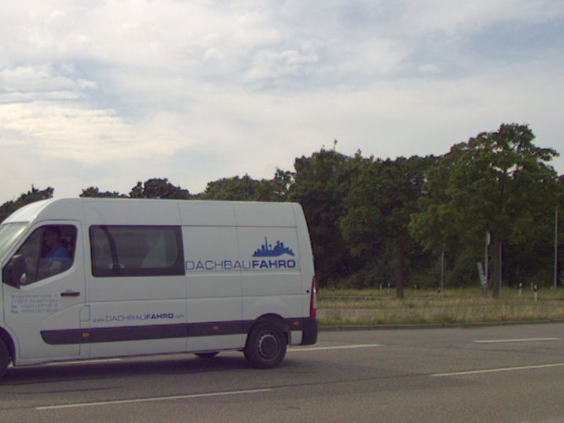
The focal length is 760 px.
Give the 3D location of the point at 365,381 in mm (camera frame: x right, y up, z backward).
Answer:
(986, -2015, -9682)

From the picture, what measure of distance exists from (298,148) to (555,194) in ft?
86.9

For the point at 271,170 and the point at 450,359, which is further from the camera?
the point at 271,170

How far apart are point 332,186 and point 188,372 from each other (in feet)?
187

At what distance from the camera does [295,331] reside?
11.8 m

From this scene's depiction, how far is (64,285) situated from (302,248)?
3.95m

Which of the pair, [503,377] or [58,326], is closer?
[58,326]

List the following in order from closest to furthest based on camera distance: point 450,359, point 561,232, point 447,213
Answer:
point 450,359, point 447,213, point 561,232

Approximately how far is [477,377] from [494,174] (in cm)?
3939

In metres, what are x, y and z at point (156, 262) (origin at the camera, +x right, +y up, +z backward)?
(-1.74, -0.68, -10.53)

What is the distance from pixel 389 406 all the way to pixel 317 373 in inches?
102

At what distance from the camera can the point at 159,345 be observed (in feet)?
34.2

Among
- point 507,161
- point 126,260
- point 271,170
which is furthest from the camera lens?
point 271,170

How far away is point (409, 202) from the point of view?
59158 mm

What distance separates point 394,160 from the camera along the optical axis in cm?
6184

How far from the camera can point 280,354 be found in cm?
1274

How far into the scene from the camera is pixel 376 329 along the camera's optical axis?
18.3 metres

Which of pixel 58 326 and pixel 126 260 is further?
pixel 126 260

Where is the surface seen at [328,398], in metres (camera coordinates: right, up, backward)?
(0.48, -1.93, -8.39)

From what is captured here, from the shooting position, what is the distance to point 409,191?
62.6m

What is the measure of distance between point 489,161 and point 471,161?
154 cm

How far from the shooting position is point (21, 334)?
30.4 feet

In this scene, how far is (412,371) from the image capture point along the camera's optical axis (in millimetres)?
10955
